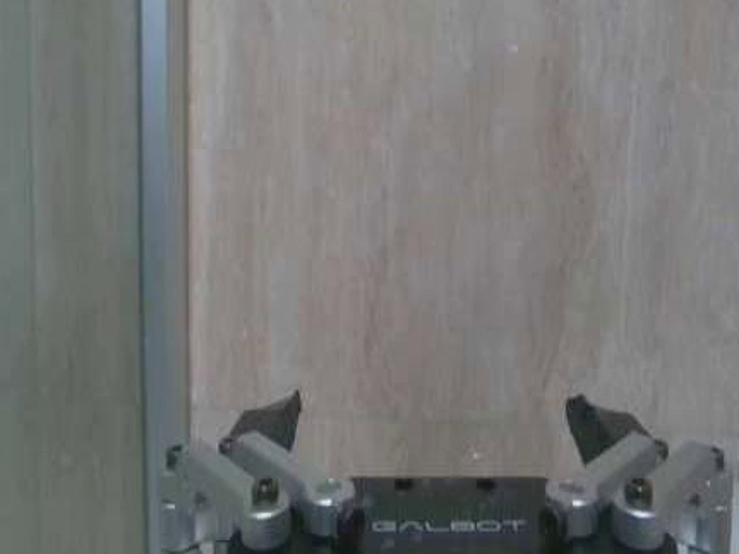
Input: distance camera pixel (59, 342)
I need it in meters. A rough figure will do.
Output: Roughly 0.56m.
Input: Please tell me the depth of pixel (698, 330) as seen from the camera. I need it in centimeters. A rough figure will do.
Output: Estimated at 55cm.
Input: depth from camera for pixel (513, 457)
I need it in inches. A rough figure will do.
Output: 23in.
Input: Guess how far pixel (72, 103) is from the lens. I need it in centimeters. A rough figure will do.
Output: Depth: 53cm.
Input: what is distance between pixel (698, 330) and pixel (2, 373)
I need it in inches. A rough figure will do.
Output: 28in
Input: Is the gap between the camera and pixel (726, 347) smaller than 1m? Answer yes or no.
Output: yes
